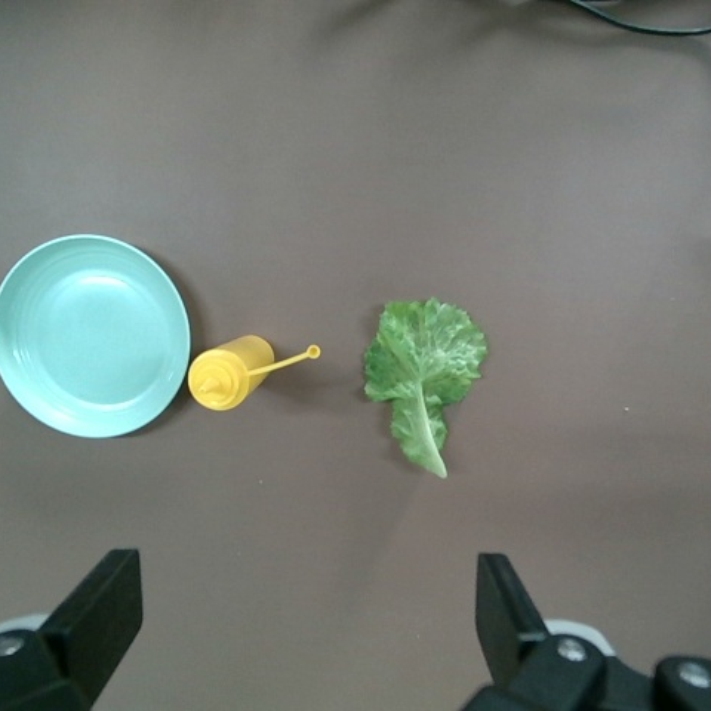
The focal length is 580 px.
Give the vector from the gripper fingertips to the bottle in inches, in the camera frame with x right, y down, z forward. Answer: (-3.2, -1.8, 10.7)
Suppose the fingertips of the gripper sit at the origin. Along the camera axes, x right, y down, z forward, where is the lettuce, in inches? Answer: (3.3, -2.1, 15.6)
